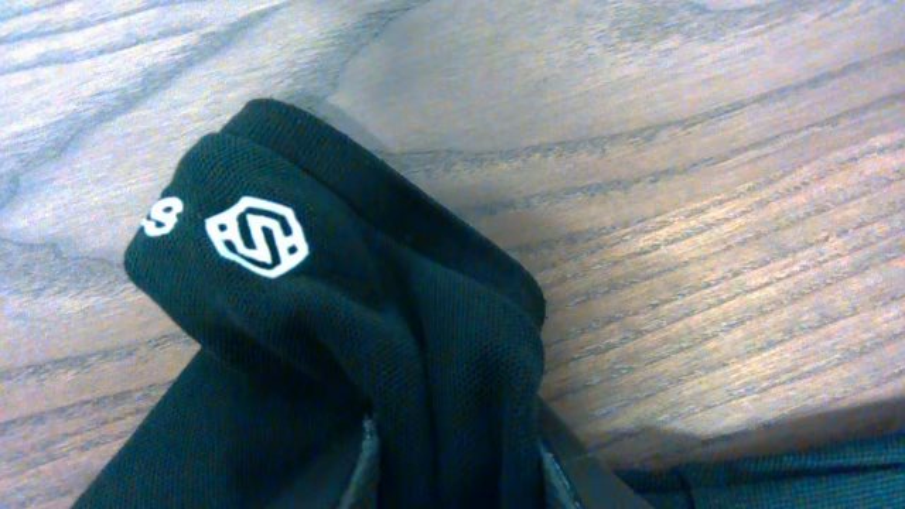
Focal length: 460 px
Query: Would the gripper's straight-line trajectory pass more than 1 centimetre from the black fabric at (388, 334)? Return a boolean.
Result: true
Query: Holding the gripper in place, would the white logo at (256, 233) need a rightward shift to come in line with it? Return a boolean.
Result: true
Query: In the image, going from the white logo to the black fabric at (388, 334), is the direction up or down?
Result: down
